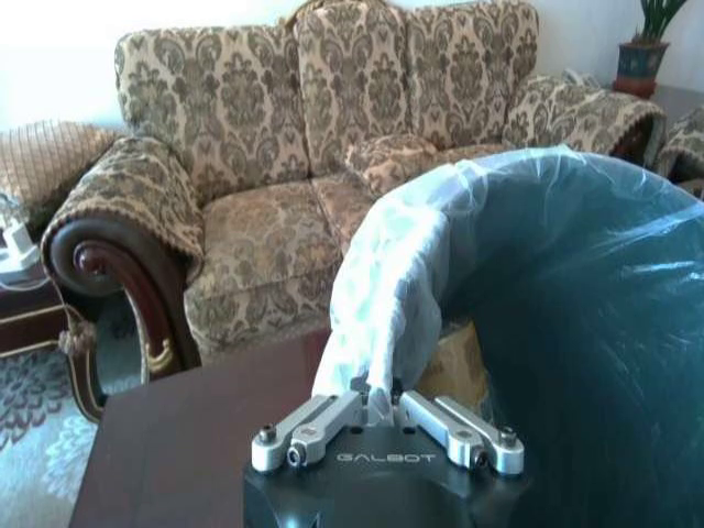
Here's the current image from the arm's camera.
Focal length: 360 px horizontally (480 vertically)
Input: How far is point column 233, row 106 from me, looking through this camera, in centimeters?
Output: 155.0 centimeters
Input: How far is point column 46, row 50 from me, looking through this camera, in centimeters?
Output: 154.2 centimeters
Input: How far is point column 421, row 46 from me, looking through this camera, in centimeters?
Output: 174.9 centimeters
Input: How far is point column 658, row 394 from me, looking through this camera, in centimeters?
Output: 24.7 centimeters
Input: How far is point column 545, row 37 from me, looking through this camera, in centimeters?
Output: 225.5 centimeters
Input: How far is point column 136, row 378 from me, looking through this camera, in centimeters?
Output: 136.6 centimeters
